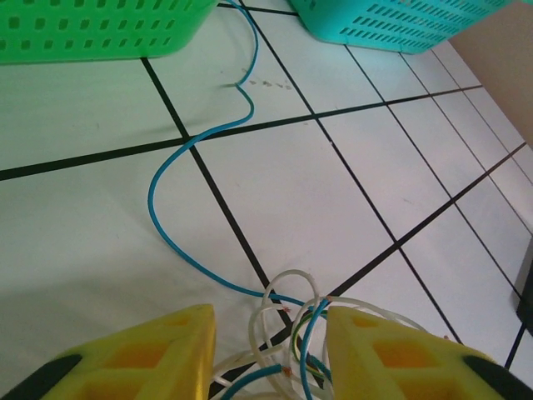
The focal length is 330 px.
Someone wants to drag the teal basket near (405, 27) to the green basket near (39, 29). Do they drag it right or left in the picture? Left
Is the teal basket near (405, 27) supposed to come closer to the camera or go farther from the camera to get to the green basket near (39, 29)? Closer
